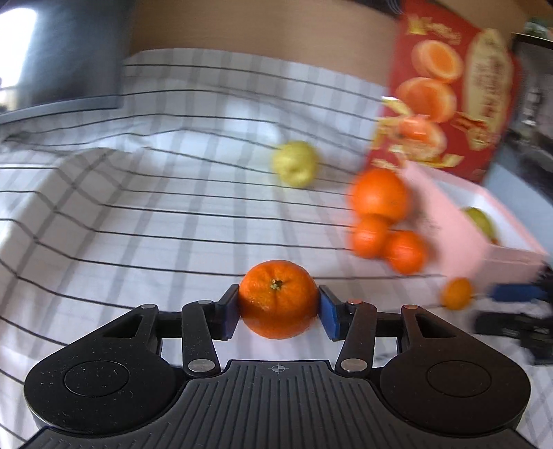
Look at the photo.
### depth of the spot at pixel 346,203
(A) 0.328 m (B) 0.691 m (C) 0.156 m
(A)

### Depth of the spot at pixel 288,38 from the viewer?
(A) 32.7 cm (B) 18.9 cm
(A)

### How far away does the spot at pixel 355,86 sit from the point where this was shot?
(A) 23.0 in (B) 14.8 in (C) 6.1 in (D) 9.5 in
(B)

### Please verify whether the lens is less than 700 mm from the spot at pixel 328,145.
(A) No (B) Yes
(B)

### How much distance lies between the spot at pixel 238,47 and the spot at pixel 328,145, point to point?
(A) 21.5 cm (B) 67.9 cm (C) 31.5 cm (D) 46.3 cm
(A)

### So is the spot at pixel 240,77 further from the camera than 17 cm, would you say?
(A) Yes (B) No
(A)

